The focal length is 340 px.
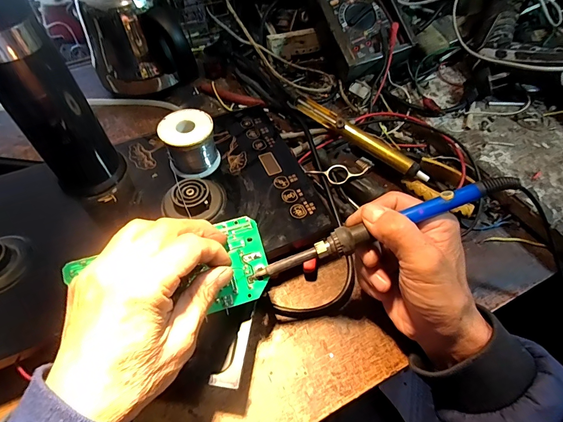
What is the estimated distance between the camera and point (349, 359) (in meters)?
0.305

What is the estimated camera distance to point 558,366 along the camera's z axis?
25.8cm

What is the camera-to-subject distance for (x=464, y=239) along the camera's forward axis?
371mm

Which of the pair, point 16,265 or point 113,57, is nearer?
point 16,265

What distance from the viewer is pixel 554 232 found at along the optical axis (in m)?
0.342

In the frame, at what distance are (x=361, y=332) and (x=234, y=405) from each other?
12.5 cm

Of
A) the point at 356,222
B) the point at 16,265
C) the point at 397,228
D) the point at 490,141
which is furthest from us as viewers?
the point at 490,141

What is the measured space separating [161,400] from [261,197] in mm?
194

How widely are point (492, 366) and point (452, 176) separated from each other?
212 millimetres

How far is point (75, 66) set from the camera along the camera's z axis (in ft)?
1.869

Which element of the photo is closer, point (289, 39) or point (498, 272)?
point (498, 272)

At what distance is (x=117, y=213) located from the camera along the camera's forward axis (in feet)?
1.104

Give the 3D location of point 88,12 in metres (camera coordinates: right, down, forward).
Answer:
(-0.242, -0.251, 0.430)

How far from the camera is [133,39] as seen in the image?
463 millimetres

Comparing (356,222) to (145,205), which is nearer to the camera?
(356,222)

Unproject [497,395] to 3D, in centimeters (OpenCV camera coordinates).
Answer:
(15.6, 13.3, 25.0)

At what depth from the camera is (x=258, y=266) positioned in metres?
0.285

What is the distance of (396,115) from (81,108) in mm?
360

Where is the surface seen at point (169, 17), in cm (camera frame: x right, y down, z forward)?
(-14.3, -24.8, 43.7)

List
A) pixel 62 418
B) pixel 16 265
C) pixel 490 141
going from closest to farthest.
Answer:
pixel 62 418 < pixel 16 265 < pixel 490 141

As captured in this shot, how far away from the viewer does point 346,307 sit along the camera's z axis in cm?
32.9

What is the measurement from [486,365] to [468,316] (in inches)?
1.44

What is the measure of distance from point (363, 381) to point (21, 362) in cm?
27.5
